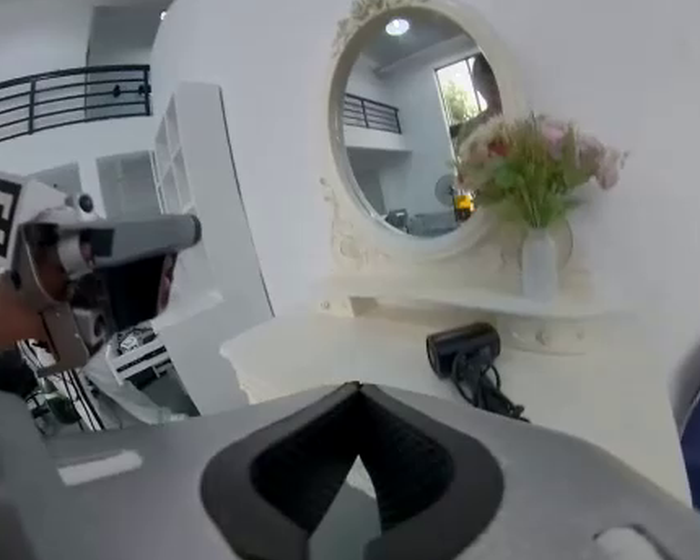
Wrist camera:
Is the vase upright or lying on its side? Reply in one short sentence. The vase is standing upright.
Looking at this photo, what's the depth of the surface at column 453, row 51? Roughly 369 millimeters.
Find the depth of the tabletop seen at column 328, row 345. Roughly 619 millimeters.
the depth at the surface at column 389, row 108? Roughly 524 millimeters.
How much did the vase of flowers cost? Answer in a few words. Can't tell from the photo.
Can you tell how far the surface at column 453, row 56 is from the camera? Roughly 374 millimeters.
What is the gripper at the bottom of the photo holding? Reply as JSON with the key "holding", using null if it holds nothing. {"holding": null}
